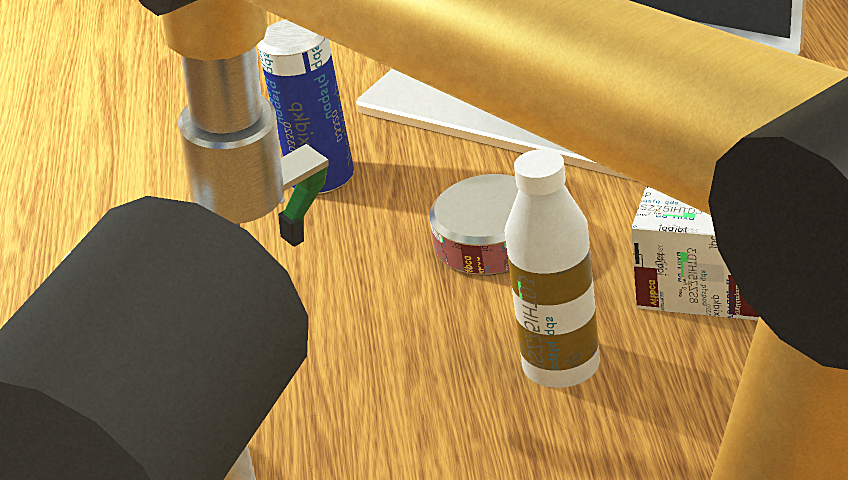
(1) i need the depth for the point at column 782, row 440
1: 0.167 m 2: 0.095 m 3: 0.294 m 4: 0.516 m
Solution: 4
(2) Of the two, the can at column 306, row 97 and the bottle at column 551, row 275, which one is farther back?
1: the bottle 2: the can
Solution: 2
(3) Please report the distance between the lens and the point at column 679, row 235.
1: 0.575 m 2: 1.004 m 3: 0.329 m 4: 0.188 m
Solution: 2
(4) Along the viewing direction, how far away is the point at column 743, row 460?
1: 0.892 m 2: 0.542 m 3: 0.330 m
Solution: 2
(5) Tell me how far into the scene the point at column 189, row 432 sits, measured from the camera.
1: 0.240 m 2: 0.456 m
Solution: 2
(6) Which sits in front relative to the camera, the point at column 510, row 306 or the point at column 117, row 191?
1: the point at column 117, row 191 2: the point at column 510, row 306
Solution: 2
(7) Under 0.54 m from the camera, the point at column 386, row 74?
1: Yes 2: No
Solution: 2
